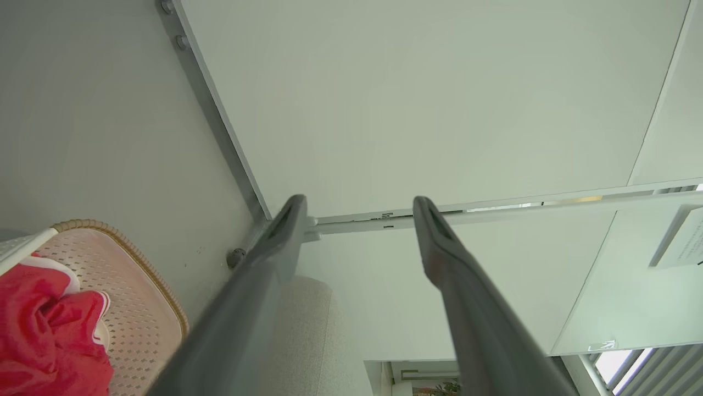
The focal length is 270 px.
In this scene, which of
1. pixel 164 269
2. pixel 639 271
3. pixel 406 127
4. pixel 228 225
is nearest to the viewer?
pixel 164 269

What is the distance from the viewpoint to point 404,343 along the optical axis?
135.6 cm

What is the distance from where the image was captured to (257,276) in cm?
7.3

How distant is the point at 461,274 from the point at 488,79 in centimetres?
70.9

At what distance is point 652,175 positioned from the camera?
2.468ft

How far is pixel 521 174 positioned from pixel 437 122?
12.26 inches

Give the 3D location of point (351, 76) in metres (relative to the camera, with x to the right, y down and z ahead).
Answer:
(-0.002, -0.280, 0.668)

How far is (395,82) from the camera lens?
0.669 m

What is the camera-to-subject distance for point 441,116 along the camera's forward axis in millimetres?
708

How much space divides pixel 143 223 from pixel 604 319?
1770mm

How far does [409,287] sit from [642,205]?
825 mm

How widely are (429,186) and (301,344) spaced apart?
1.820ft

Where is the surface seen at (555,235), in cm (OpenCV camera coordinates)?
(70.1, 16.3, 90.9)

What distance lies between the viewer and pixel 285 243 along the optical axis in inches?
3.34

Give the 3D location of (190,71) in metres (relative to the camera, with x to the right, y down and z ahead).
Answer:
(-0.444, -0.322, 0.728)

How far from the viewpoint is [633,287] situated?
1028 mm

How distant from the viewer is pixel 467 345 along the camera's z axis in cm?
6.4

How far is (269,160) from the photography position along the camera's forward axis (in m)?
0.819

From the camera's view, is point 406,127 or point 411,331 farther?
point 411,331

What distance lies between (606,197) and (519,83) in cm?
52.0

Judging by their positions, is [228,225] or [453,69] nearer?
[453,69]

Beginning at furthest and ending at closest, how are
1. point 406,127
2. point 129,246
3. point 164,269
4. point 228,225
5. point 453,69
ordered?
point 228,225
point 406,127
point 453,69
point 164,269
point 129,246

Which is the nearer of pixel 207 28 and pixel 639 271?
pixel 207 28
